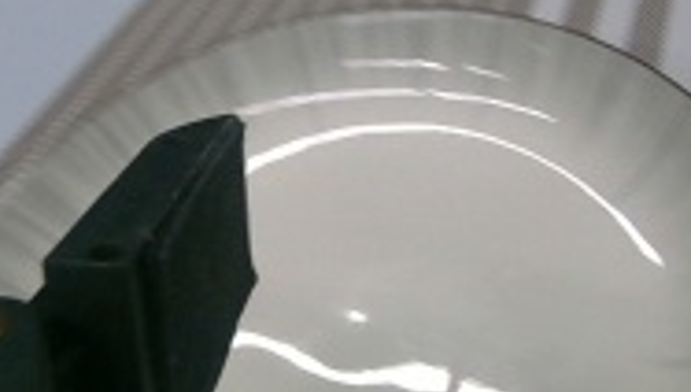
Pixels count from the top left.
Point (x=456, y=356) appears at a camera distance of 184 millimeters.
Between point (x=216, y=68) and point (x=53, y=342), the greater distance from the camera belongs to point (x=216, y=68).
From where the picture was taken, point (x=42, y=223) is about 198 millimeters away.
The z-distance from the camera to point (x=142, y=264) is 74 millimeters.
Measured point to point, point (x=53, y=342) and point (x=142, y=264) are 10 millimeters apart.
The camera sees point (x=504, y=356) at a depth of 182 millimeters.
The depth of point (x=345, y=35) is 227 millimeters.
